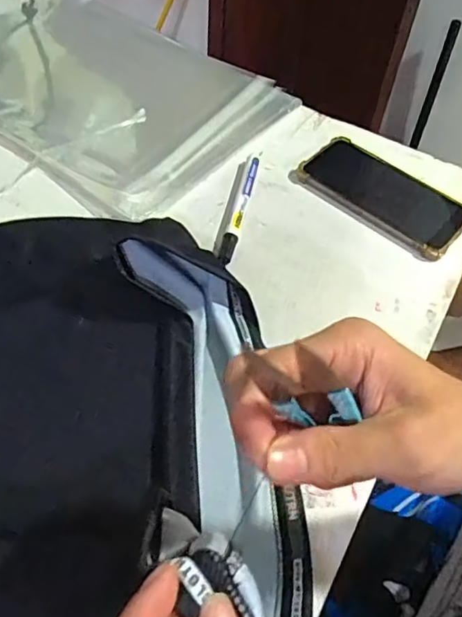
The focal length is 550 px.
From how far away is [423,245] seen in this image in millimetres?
492

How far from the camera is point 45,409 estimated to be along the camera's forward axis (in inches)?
16.18

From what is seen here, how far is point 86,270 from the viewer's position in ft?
1.537

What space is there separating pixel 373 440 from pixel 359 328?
0.160 ft

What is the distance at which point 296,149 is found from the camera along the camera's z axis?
1.913 ft

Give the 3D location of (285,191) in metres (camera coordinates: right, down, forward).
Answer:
(0.056, -0.119, 0.544)

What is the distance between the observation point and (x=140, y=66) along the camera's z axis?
2.366ft

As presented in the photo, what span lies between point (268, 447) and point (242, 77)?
0.548m

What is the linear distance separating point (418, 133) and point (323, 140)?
1.645 metres

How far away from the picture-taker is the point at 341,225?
519mm

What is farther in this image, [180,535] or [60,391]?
[60,391]

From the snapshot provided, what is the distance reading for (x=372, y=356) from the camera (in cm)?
22.3

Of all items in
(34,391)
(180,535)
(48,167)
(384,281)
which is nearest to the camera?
(180,535)

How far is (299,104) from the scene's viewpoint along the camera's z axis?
0.603 m

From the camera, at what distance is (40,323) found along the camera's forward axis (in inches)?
17.56

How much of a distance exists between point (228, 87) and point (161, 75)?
11.2 cm

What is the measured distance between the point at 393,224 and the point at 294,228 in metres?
0.093

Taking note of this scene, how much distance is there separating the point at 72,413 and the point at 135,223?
0.564 ft

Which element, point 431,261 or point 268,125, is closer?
point 431,261

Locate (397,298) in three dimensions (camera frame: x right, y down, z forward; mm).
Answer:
(144, -11, 473)

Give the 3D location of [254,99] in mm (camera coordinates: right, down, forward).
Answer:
(27, -239, 607)

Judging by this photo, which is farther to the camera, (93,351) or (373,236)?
(373,236)

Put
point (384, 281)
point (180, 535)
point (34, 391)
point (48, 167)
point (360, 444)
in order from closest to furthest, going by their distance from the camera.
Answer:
point (360, 444), point (180, 535), point (34, 391), point (384, 281), point (48, 167)
